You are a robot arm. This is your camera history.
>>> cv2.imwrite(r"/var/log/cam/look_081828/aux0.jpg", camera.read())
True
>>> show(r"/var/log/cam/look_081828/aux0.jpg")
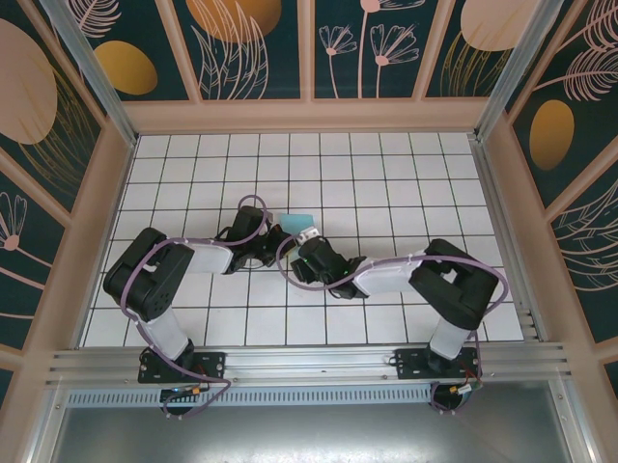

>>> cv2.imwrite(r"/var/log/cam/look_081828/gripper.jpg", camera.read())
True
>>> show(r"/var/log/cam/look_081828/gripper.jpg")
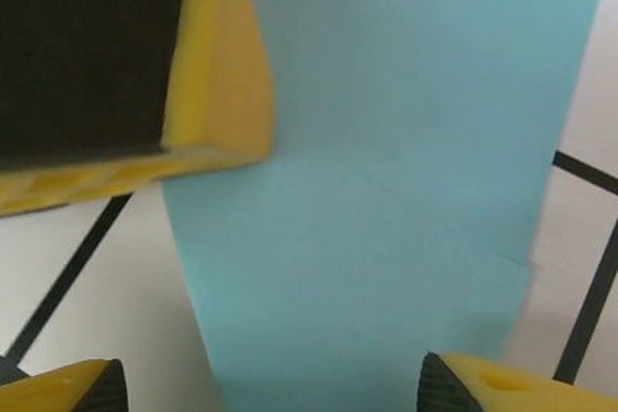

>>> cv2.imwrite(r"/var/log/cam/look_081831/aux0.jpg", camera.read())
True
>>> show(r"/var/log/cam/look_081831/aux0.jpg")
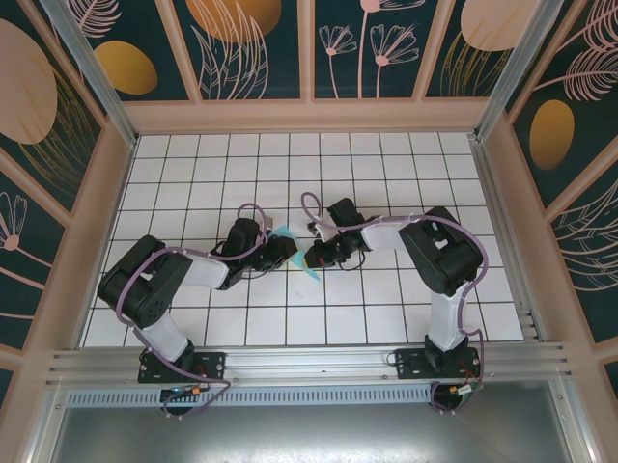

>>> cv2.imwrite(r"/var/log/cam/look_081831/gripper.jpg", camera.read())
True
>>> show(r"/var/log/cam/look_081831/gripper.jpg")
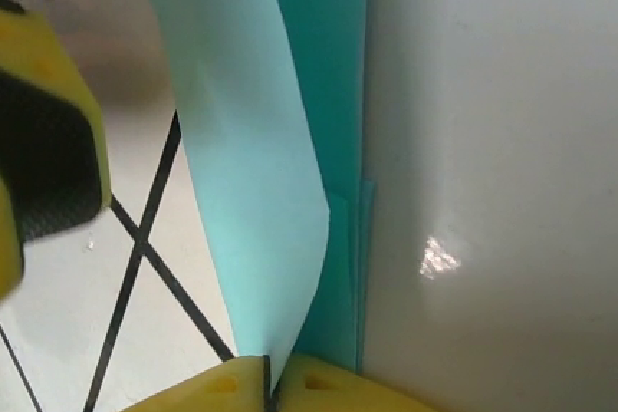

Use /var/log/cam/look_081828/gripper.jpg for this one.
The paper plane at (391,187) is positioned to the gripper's right.
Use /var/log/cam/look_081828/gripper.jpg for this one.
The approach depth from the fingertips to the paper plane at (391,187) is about 0.045 metres.
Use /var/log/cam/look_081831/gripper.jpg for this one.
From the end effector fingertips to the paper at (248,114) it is 0.045 metres.
